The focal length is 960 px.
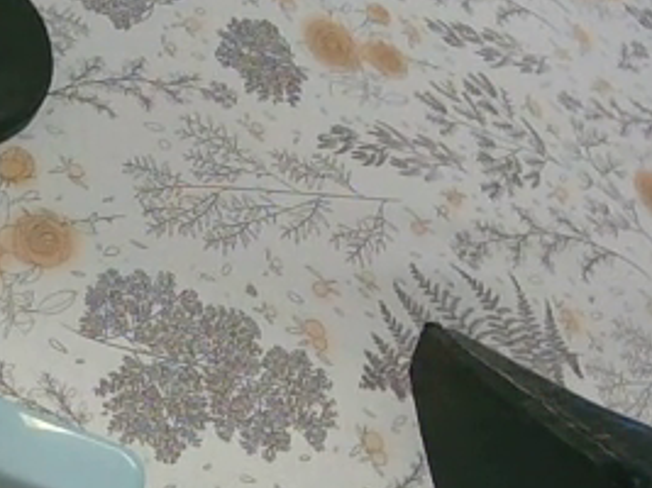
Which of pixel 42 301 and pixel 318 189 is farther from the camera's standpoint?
pixel 318 189

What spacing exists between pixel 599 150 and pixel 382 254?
0.238 m

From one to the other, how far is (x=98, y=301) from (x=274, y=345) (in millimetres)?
89

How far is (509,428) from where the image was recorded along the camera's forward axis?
118mm

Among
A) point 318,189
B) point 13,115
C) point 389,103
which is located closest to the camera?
point 13,115

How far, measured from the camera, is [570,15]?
0.765 meters

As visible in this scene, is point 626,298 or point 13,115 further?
point 626,298

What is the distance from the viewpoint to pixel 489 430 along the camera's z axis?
4.90 inches

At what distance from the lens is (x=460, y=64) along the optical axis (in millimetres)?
654

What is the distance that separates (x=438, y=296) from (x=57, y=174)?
21.8cm

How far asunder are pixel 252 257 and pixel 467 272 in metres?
0.140

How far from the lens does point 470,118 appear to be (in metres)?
0.630

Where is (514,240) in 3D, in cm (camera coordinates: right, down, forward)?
(10.8, -0.2, 59.5)

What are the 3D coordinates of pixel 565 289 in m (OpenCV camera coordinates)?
(0.137, 0.026, 0.599)

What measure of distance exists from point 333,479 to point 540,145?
0.307 m

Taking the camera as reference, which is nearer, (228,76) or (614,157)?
(228,76)

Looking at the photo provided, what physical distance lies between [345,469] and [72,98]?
0.721ft

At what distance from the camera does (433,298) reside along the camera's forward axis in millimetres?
532

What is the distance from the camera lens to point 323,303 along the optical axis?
19.16 inches

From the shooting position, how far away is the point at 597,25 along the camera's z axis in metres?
0.779

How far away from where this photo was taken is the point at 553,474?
0.348 ft

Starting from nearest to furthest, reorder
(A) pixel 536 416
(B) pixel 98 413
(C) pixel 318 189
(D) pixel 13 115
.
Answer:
(A) pixel 536 416 → (B) pixel 98 413 → (D) pixel 13 115 → (C) pixel 318 189

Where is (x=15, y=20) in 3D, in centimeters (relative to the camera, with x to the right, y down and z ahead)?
(-14.8, -10.8, 44.2)
